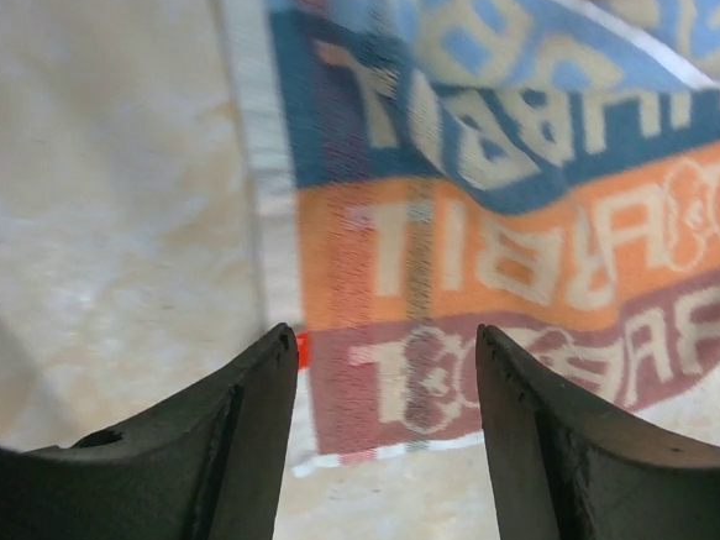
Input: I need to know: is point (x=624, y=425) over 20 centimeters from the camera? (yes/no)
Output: no
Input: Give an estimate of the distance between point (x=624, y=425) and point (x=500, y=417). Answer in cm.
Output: Somewhere around 3.8 centimeters.
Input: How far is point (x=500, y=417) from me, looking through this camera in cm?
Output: Looks like 11.5 centimeters.
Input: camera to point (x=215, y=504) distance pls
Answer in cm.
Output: The camera is 7.8 centimeters from point (x=215, y=504).
